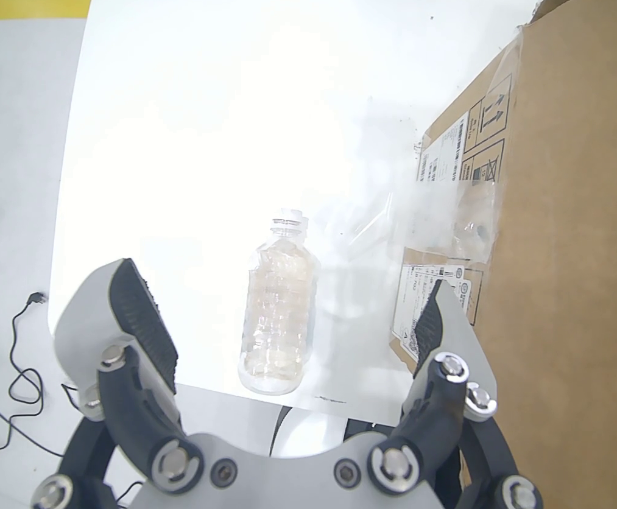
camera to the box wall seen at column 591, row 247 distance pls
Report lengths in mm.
Roughly 113 millimeters from the viewpoint.

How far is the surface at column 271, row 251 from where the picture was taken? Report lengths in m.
About 0.264 meters.

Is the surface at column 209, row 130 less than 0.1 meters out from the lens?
No

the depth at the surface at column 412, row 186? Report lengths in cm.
I'd estimate 26.9 centimeters.

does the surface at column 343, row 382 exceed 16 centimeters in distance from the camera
Yes

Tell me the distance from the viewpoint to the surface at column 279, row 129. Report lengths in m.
It's 0.261 meters away.

